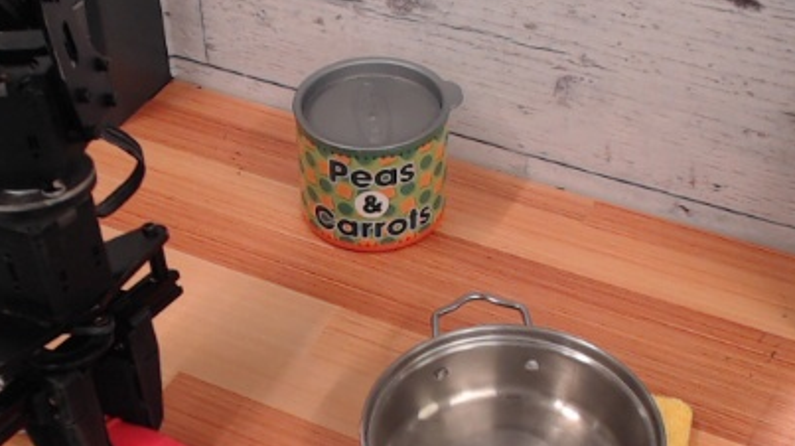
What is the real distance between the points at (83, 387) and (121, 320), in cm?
3.2
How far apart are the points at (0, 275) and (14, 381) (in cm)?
3.5
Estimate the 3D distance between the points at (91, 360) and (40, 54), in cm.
10.5
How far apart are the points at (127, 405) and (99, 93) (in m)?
0.119
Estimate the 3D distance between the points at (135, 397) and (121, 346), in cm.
2.2
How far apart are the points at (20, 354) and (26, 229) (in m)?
0.039
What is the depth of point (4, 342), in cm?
37.8
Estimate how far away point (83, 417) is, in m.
0.398
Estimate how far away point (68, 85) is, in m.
0.350
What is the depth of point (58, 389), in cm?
38.5
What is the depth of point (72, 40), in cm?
35.7
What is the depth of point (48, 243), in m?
0.371
